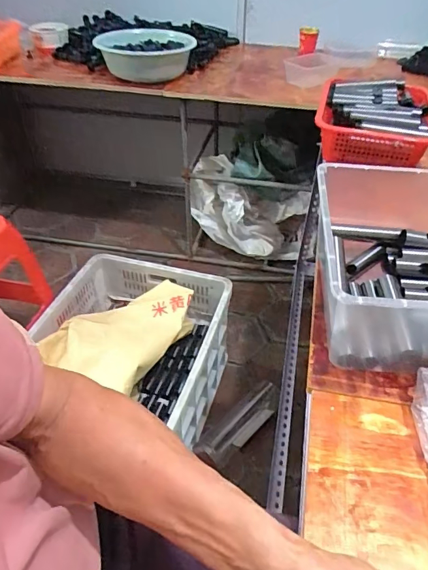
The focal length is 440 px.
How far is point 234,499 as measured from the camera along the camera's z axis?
325 mm

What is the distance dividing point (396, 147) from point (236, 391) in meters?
0.784

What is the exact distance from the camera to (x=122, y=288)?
1.334 metres

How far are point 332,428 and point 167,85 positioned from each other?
1159 mm

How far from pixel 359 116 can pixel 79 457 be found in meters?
0.869

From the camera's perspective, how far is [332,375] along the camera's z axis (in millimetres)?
550

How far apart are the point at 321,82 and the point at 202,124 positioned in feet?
2.217

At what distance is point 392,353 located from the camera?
0.528m

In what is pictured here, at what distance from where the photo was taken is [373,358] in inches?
21.41

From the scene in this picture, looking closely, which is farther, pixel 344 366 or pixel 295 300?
pixel 295 300

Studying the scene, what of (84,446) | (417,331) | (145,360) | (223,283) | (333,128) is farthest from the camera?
(223,283)

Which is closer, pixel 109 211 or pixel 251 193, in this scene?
pixel 251 193

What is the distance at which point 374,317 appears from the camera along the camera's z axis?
1.696ft

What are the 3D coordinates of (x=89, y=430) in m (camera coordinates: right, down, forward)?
(-0.103, 0.121, 0.364)

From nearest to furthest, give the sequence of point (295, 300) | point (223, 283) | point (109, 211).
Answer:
point (223, 283)
point (295, 300)
point (109, 211)

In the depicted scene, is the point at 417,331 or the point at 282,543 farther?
the point at 417,331

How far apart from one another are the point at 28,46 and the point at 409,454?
1.685 meters

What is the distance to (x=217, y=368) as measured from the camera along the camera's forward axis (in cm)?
128.6

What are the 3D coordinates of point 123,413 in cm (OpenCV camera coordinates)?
(-7.8, 11.0, 37.5)

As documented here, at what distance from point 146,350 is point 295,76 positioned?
0.969 m

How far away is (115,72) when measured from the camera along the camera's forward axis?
1343mm

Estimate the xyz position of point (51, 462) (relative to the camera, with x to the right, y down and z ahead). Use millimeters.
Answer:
(-139, 153, 378)

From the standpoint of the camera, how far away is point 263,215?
167.1 cm
